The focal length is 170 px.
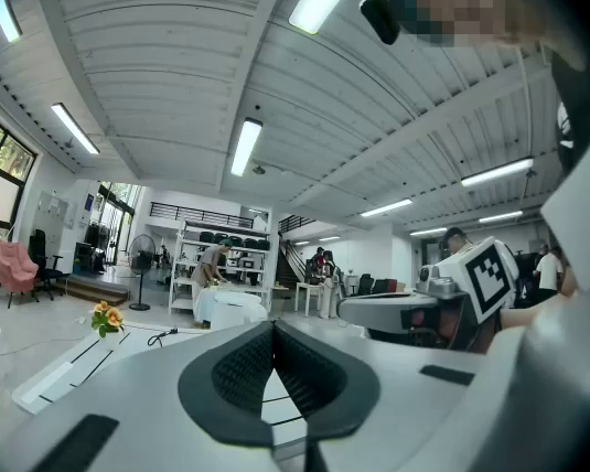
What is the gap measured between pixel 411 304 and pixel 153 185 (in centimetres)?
434.8

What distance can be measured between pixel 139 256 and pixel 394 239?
6373 millimetres

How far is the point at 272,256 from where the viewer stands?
376.5 centimetres

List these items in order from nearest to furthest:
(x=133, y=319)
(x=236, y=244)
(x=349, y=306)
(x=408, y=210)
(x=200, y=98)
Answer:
(x=349, y=306) < (x=200, y=98) < (x=133, y=319) < (x=236, y=244) < (x=408, y=210)

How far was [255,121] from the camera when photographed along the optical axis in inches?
57.74

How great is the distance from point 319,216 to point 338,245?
146.4 cm

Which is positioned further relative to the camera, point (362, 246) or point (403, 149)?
point (362, 246)

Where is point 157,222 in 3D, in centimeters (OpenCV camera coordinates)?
(-491.6, -55.1, 477.4)

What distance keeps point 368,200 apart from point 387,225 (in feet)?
4.754

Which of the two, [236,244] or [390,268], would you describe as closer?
[236,244]

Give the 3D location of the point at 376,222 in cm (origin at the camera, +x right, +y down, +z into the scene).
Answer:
(249.5, -42.9, 491.2)

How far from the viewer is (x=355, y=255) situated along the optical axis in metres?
5.102

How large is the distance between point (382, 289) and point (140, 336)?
5.102m

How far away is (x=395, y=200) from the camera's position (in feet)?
11.934

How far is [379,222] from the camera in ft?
15.926

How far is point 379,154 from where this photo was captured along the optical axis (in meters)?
2.114

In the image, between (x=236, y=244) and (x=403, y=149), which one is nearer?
(x=403, y=149)

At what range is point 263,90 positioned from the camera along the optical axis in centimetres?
140.3

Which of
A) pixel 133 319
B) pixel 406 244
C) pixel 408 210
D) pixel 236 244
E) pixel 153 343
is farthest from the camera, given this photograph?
pixel 406 244

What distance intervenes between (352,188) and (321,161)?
104.8 centimetres

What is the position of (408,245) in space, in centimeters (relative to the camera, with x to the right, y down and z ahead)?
(370.8, 27.5, 498.1)

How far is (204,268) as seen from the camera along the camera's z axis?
2.378 m

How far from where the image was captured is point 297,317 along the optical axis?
3.512 metres
